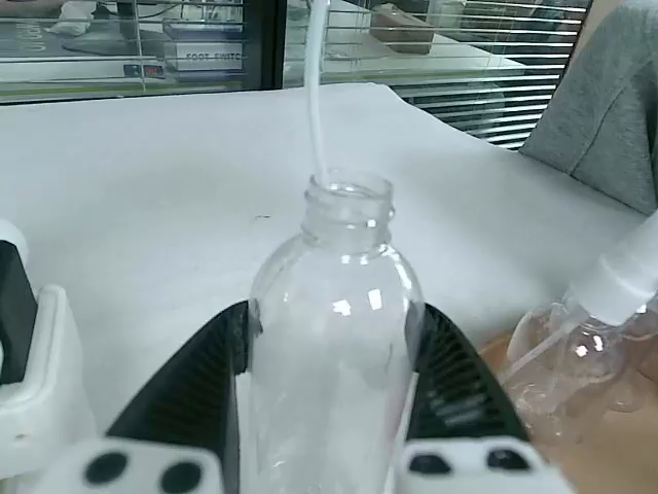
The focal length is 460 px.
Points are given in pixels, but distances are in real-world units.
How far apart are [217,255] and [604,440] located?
0.271m

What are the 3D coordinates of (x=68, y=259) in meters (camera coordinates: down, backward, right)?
(0.009, -0.318, -0.184)

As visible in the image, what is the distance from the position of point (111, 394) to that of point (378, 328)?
0.608ft

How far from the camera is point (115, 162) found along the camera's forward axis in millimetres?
434

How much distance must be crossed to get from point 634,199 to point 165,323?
0.443 meters

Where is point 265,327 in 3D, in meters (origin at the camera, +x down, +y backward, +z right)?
(0.021, -0.123, -0.019)

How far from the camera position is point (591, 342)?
18.9 cm

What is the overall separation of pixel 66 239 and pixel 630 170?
19.26 inches

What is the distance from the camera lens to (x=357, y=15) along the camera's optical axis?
759 mm

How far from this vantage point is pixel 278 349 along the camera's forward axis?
12.3 centimetres

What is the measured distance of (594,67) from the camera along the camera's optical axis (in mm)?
418

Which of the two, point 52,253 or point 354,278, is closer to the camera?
point 354,278

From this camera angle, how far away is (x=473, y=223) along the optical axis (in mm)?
427

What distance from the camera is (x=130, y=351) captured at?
265 millimetres

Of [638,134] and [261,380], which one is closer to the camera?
[261,380]

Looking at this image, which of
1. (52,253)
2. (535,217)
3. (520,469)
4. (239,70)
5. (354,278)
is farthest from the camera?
(239,70)

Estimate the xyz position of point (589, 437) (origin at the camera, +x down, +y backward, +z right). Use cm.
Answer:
(10.5, -25.6, 13.8)

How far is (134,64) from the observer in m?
0.632

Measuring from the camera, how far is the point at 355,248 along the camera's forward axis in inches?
4.71

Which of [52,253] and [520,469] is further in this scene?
[52,253]

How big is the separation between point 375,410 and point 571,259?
0.328m

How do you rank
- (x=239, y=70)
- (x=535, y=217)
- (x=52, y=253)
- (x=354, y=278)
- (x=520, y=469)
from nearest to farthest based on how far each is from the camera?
1. (x=520, y=469)
2. (x=354, y=278)
3. (x=52, y=253)
4. (x=535, y=217)
5. (x=239, y=70)

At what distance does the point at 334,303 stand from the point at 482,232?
0.329m
